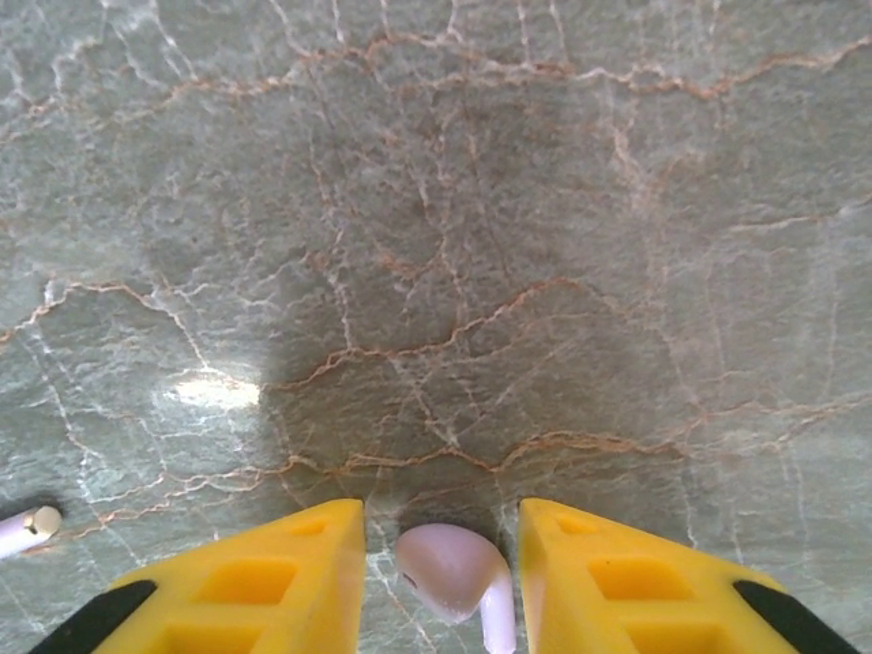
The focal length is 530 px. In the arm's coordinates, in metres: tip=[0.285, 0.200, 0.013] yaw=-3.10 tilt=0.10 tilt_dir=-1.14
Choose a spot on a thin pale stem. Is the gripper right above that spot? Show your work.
Thin pale stem: at (25, 526)
Spot straight below the gripper: (443, 522)
Gap right in the picture ~ -0.070 m
Gap up in the picture ~ 0.003 m
Picture right, in the arm's axes = (cos(yaw), sin(yaw)) = (cos(-3.10), sin(-3.10)) = (-0.999, -0.042)
Picture up, in the arm's axes = (-sin(yaw), cos(yaw)) = (0.042, -0.999)
Move = gap right * picture right + gap up * picture up = -0.070 * (-0.999, -0.042) + 0.003 * (0.042, -0.999) = (0.070, 0.000) m
Target = tip + move = (0.285, 0.200) + (0.070, 0.000) = (0.355, 0.200) m
Distance to move = sqrt(0.070**2 + 0.000**2) = 0.070 m
Lined up (within 0.02 m)? 0.070 >= 0.02, so no
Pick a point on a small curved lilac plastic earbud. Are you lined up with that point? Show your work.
Small curved lilac plastic earbud: at (453, 570)
Spot straight below the gripper: (443, 522)
Gap right in the picture ~ 0.002 m
Gap up in the picture ~ -0.002 m
Picture right, in the arm's axes = (cos(yaw), sin(yaw)) = (cos(-3.10), sin(-3.10)) = (-0.999, -0.042)
Picture up, in the arm's axes = (-sin(yaw), cos(yaw)) = (0.042, -0.999)
Move = gap right * picture right + gap up * picture up = 0.002 * (-0.999, -0.042) + (-0.002) * (0.042, -0.999) = (-0.002, 0.002) m
Target = tip + move = (0.285, 0.200) + (-0.002, 0.002) = (0.283, 0.202) m
Distance to move = sqrt((-0.002)**2 + 0.002**2) = 0.003 m
Lined up (within 0.02 m)? 0.003 < 0.02, so yes
